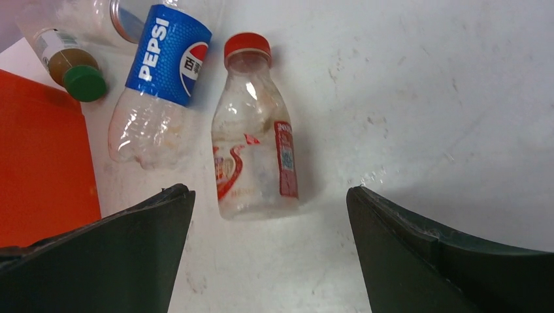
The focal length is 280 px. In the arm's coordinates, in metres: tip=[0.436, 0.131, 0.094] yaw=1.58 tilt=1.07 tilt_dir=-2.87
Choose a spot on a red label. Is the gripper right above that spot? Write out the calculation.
Red label: at (283, 130)
Where the gripper would land: (317, 192)
Error right in the picture ≈ -0.012 m
Error up in the picture ≈ 0.044 m
Picture right, in the arm's axes = (cos(yaw), sin(yaw)) = (cos(1.58), sin(1.58)) = (-0.009, 1.000)
Picture up, in the arm's axes = (-sin(yaw), cos(yaw)) = (-1.000, -0.009)
Move = error right × picture right + error up × picture up = -0.012 × (-0.009, 1.000) + 0.044 × (-1.000, -0.009) = (-0.044, -0.012) m
Target = tip + move = (0.436, 0.131) + (-0.044, -0.012) = (0.392, 0.119) m
Distance to move = √((-0.044)² + (-0.012)²) = 0.046 m
Lined up (within 0.02 m)? 0.046 ≥ 0.02, so no
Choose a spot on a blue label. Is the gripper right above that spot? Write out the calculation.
Blue label: at (172, 49)
Where the gripper would land: (317, 192)
Error right in the picture ≈ -0.110 m
Error up in the picture ≈ 0.122 m
Picture right, in the arm's axes = (cos(yaw), sin(yaw)) = (cos(1.58), sin(1.58)) = (-0.009, 1.000)
Picture up, in the arm's axes = (-sin(yaw), cos(yaw)) = (-1.000, -0.009)
Move = error right × picture right + error up × picture up = -0.110 × (-0.009, 1.000) + 0.122 × (-1.000, -0.009) = (-0.121, -0.111) m
Target = tip + move = (0.436, 0.131) + (-0.121, -0.111) = (0.315, 0.020) m
Distance to move = √((-0.121)² + (-0.111)²) = 0.164 m
Lined up (within 0.02 m)? 0.164 ≥ 0.02, so no
